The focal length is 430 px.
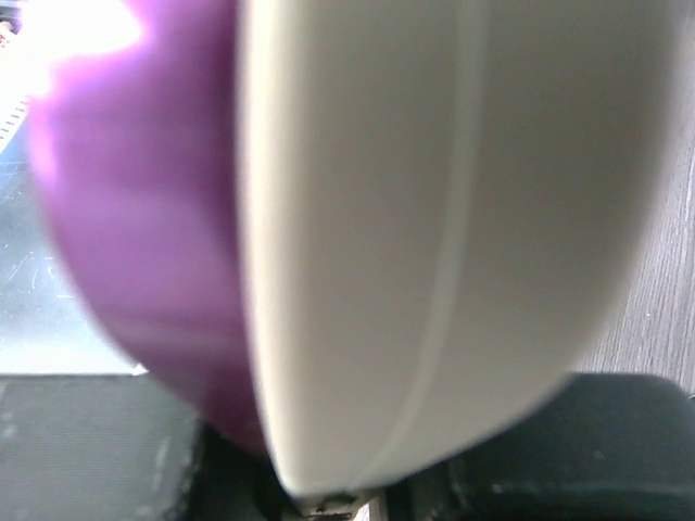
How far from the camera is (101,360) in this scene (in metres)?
0.39

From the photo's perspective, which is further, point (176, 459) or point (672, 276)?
point (672, 276)

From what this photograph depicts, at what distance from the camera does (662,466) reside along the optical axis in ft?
0.10

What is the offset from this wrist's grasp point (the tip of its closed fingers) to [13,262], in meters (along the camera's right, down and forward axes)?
(-0.359, -0.016, 0.304)

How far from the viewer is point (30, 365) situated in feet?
1.32

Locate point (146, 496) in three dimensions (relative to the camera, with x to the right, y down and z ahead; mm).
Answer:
(-14, 16, 28)

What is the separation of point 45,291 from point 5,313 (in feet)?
0.15

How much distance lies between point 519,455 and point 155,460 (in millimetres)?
26

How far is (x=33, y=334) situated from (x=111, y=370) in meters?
0.10

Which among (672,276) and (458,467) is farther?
(672,276)

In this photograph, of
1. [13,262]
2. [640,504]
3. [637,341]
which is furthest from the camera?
[13,262]

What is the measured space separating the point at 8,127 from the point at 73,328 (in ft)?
1.03

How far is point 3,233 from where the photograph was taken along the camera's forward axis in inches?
18.56

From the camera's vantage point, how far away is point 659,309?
0.31 meters

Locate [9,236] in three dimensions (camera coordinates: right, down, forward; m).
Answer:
(-0.379, -0.027, 0.469)

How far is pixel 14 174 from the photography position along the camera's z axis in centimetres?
50.2

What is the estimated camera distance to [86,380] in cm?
3.4

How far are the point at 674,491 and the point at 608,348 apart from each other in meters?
0.33

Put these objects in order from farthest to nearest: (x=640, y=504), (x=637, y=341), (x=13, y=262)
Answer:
(x=13, y=262)
(x=637, y=341)
(x=640, y=504)

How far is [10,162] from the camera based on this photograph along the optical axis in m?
0.51

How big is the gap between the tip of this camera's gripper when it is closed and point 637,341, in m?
0.27

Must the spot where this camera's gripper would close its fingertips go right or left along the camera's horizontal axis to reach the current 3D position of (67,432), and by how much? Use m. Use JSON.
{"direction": "left", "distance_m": 0.018}

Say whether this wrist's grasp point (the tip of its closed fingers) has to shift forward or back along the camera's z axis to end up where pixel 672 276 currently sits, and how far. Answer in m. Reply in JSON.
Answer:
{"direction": "forward", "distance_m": 0.166}

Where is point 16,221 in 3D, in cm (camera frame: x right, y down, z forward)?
(-37.4, -4.3, 47.4)

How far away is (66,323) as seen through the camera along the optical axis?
0.41 m

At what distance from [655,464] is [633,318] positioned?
34.0 cm
